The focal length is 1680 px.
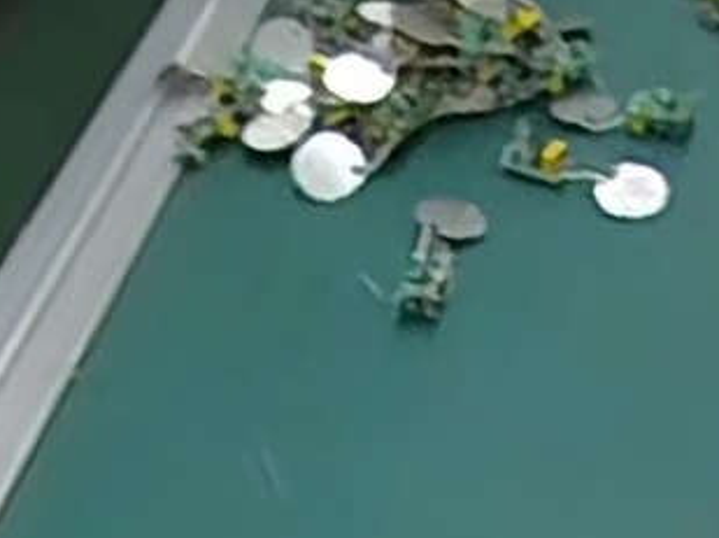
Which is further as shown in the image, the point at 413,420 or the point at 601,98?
the point at 601,98

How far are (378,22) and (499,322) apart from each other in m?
0.144

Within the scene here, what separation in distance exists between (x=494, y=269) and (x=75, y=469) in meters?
0.150

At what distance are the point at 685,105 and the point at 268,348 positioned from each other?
18.2 centimetres

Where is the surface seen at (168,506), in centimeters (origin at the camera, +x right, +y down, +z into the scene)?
(-5.5, 6.8, 50.2)

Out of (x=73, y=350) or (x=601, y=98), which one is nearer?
(x=73, y=350)

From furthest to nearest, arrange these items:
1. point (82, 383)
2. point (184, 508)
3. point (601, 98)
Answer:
point (601, 98) → point (82, 383) → point (184, 508)

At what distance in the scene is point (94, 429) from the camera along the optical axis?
1.743ft

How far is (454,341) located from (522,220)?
6.5 cm

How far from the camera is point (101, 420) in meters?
0.534

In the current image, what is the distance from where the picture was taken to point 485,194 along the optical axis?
0.594m

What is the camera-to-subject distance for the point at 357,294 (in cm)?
56.1

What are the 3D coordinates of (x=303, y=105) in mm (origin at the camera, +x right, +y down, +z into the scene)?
(-21, -62, 643)

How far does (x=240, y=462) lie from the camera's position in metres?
0.511

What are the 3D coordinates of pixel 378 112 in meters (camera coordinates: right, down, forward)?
(0.007, -0.058, 0.622)

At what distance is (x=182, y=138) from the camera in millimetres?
651

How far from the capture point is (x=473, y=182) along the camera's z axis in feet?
1.963

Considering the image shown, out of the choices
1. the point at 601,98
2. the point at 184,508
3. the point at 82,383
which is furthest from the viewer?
the point at 601,98

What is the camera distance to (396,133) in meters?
0.622

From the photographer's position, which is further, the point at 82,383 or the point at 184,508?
the point at 82,383

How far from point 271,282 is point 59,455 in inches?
3.52

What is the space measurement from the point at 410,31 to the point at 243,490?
205 mm

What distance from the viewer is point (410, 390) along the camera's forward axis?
529 millimetres
